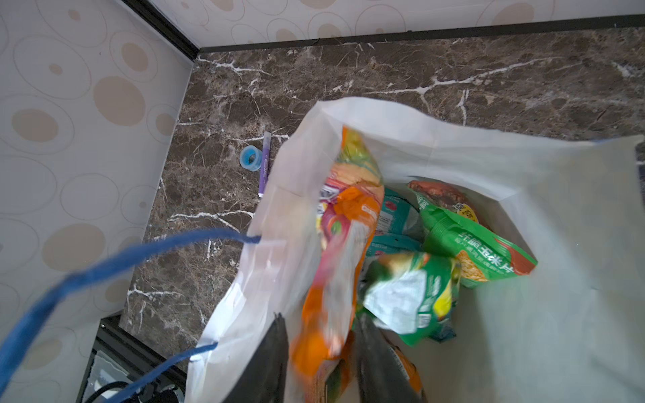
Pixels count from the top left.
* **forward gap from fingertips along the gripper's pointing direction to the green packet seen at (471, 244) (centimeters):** 10.2
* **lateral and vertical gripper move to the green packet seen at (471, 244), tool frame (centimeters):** right: 13.7; down: 3.9
